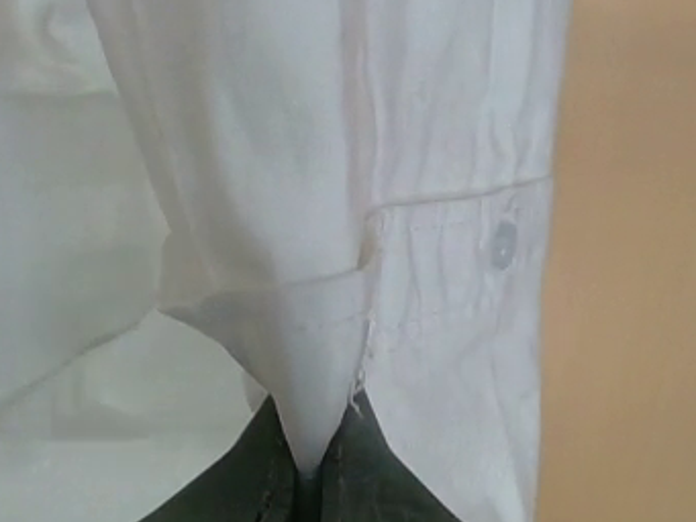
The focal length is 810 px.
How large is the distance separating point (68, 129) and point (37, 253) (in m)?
0.039

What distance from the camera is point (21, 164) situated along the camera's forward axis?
0.786 feet

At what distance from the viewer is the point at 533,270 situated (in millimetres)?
304

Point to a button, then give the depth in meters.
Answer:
[503, 243], 0.293 meters

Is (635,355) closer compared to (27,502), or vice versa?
(27,502)

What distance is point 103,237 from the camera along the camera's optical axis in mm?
250

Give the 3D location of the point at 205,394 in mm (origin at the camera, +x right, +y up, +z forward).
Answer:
(-49, -46, 276)

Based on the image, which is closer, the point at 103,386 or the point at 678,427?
the point at 103,386

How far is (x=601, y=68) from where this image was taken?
0.290 metres

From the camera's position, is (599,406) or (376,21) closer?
(376,21)

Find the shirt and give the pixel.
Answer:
[223,66]

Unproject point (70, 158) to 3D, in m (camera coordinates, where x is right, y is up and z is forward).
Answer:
(-0.083, 0.031, 0.243)

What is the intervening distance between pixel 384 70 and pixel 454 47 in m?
0.026

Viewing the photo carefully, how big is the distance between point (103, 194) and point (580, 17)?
0.172 m

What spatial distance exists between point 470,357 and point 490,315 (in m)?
0.018

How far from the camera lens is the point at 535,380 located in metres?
0.321

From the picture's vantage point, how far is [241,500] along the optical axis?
89 mm

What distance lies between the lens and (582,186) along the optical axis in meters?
0.302

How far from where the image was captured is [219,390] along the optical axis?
0.277 metres
